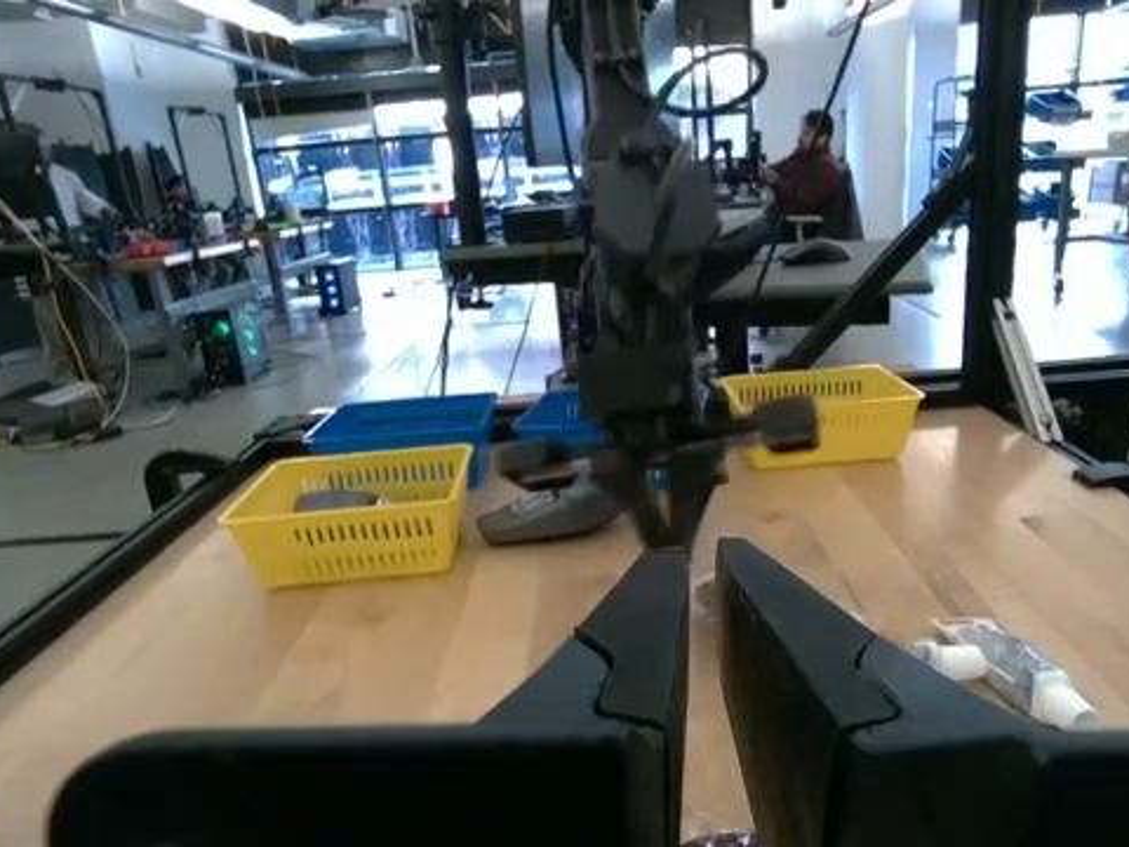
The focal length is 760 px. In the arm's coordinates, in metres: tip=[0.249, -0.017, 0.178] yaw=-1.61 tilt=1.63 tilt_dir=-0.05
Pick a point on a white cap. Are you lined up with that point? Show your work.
White cap: at (1064, 709)
Where the gripper would land, going straight down: below the picture
Error right in the picture ~ 0.162 m
Error up in the picture ~ 0.172 m
Picture right, in the arm's axes = (cos(yaw), sin(yaw)) = (cos(-1.61), sin(-1.61)) = (-0.039, -0.999)
Picture up, in the arm's axes = (-sin(yaw), cos(yaw)) = (0.999, -0.039)
Move = error right * picture right + error up * picture up = 0.162 * (-0.039, -0.999) + 0.172 * (0.999, -0.039) = (0.166, -0.169) m
New position = tip + move = (0.249, -0.017) + (0.166, -0.169) = (0.415, -0.186) m
Length of the move = sqrt(0.166**2 + (-0.169)**2) = 0.237 m
Lined up (within 0.02 m)? 0.237 >= 0.02, so no
